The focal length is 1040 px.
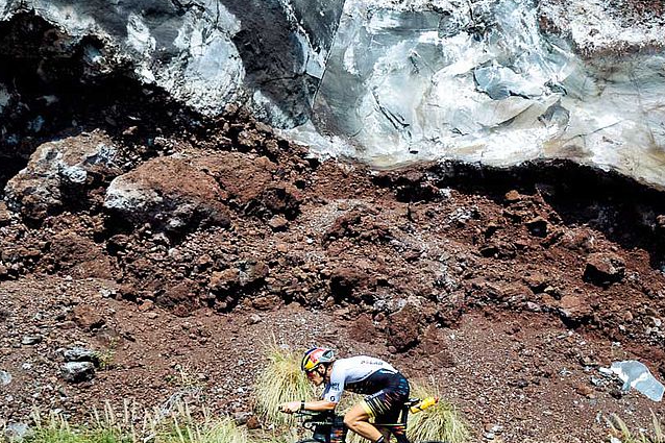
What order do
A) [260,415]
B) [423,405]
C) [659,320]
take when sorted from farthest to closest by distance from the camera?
[659,320]
[260,415]
[423,405]

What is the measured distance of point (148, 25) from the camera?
45.3ft

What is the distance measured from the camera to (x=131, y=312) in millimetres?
12933

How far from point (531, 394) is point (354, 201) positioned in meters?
3.60

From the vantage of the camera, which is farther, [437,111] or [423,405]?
[437,111]

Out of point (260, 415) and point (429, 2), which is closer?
point (260, 415)

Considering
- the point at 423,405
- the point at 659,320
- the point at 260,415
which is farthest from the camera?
the point at 659,320

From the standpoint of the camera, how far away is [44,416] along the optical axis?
11.3m

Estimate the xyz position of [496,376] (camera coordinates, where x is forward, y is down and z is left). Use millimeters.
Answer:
(12474, 1848, -1949)

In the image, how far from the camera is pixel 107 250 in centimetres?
1352

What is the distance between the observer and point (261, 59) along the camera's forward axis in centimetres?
1436

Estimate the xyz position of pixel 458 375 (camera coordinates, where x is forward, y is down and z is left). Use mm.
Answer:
(12454, 1836, -1490)

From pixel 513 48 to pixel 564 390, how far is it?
5034 mm

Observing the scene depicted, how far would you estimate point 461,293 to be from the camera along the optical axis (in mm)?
13462

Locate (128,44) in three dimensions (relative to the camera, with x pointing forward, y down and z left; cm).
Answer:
(1363, -234, 269)

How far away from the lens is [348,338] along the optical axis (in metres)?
12.8

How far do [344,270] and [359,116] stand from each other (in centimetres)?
251

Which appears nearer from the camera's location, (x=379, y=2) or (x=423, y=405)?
(x=423, y=405)

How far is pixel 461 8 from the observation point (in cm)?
1513

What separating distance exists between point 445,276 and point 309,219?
200 centimetres

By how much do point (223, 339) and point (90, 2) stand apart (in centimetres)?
475

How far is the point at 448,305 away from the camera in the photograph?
1326 centimetres

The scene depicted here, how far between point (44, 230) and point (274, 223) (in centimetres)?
304
